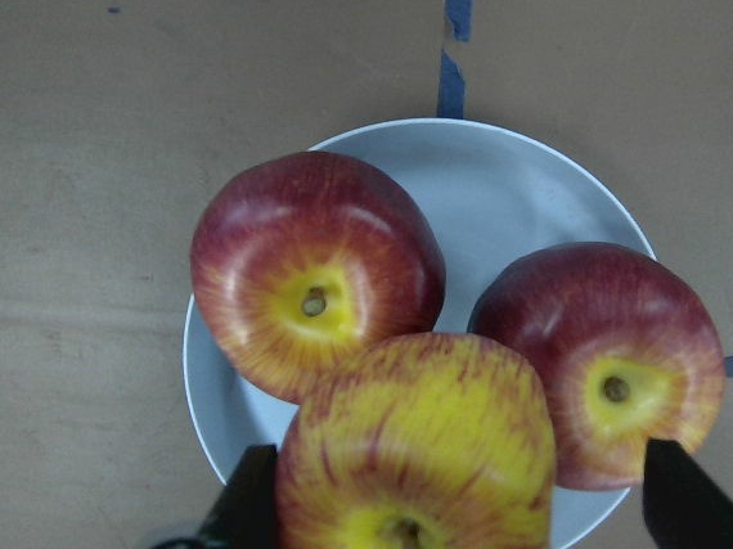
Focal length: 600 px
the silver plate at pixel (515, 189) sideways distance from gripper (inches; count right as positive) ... 1
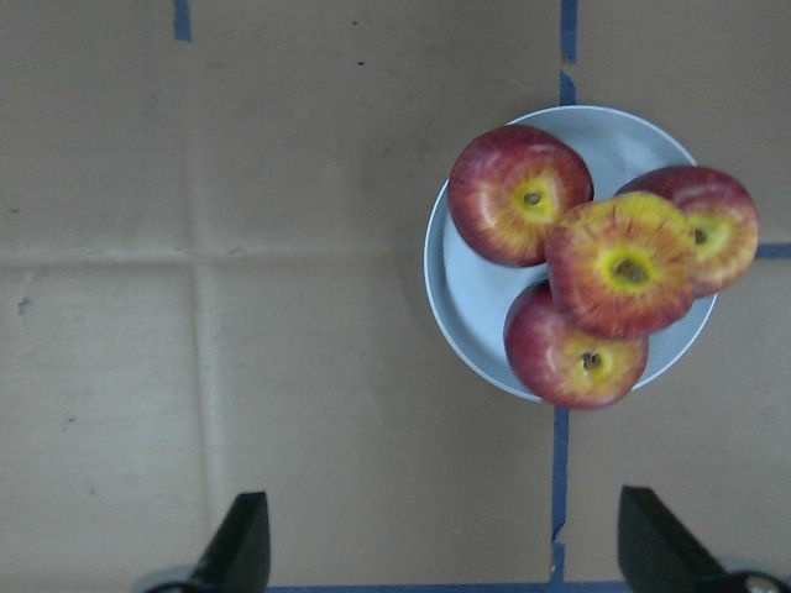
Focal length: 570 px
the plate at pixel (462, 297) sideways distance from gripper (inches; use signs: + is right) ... 1
